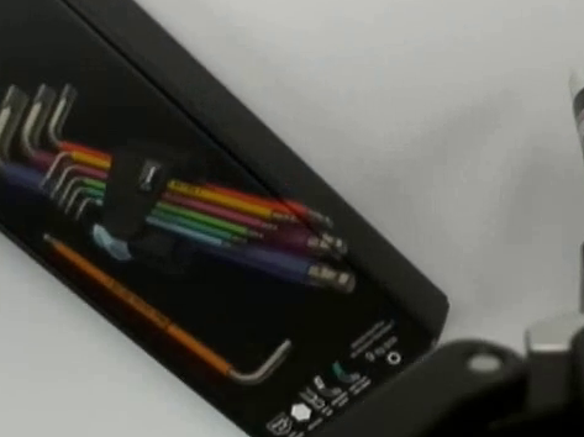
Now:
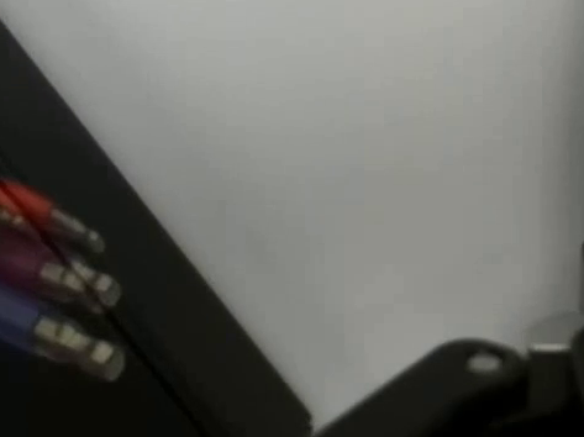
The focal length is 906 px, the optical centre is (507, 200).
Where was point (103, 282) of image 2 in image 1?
[338, 242]
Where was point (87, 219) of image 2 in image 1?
[322, 211]
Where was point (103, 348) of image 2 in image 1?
[343, 276]
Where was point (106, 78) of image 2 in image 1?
[309, 132]
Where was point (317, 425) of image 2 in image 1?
[451, 303]
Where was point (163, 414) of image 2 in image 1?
[379, 305]
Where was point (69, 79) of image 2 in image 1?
[288, 136]
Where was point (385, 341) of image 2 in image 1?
[482, 251]
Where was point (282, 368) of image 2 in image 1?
[427, 275]
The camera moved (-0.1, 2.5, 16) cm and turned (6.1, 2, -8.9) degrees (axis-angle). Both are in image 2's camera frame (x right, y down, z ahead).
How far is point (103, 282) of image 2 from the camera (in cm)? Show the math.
Match in image 1: (338, 242)
Lens distortion: small
With the camera's turn undone = (338, 242) rotated by (-6.1, -2, 8.9) degrees = (291, 310)
Disparity in x = 291 - 103 = 188 px
Pixels from centre = 291 - 507 = -216 px
Depth = (focal length · move right - pixels from centre · move ahead) / disparity = (906 · (-0.1) - (-216) · 16) / 188 = (-90.6 - (-3456)) / 188 = 3365.4 / 188 = 17.9 cm
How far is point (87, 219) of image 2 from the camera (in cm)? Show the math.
Match in image 1: (322, 211)
Lens distortion: small
With the camera's turn undone = (322, 211) rotated by (-6.1, -2, 8.9) degrees = (281, 276)
Disparity in x = 281 - 87 = 194 px
Pixels from centre = 281 - 507 = -226 px
Depth = (focal length · move right - pixels from centre · move ahead) / disparity = (906 · (-0.1) - (-226) · 16) / 194 = (-90.6 - (-3616)) / 194 = 3525.4 / 194 = 18.2 cm
